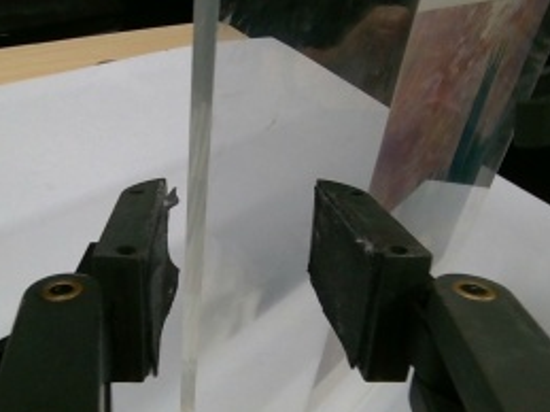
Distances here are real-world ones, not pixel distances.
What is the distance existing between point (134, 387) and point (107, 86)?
31.3 cm

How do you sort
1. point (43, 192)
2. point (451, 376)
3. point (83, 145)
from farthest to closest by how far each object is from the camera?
point (83, 145) → point (43, 192) → point (451, 376)

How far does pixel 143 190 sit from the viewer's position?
4.02 inches

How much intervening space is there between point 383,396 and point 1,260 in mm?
249

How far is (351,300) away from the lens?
0.090 m

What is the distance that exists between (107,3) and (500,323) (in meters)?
1.257

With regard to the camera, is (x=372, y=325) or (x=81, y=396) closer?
(x=81, y=396)

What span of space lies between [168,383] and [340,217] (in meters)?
0.193

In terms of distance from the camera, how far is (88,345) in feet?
0.189

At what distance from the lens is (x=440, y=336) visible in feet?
0.239

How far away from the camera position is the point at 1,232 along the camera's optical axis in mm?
278

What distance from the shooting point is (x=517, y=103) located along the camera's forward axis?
0.823 ft

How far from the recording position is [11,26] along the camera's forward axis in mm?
942

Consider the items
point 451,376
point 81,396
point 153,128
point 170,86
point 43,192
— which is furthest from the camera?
point 170,86

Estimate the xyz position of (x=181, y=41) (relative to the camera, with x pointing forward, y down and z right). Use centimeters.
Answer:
(62.5, -22.6, -12.9)

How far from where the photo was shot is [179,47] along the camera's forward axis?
0.608 m

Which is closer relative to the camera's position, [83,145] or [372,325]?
[372,325]

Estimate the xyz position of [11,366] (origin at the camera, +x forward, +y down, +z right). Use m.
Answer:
(0.052, 0.020, -0.032)

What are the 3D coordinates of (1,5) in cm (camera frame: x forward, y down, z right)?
(94.5, -44.3, -60.0)

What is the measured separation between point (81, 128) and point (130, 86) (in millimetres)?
93

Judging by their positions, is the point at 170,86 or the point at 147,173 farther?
the point at 170,86

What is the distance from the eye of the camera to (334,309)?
0.098 meters

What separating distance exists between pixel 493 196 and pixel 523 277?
119 mm
